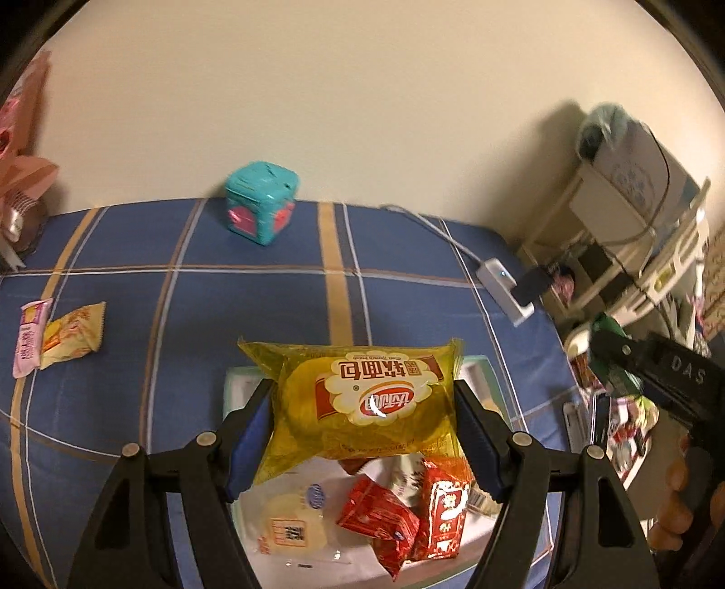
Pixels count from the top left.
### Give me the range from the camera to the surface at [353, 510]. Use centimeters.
I'd estimate 18.2 cm.

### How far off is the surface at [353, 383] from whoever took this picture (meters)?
Around 0.095 m.

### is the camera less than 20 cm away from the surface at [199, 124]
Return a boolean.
false

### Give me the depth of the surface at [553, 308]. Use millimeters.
Approximately 503 mm.

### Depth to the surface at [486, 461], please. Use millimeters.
Depth: 69 mm.

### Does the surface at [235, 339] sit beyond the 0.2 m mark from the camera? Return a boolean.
true

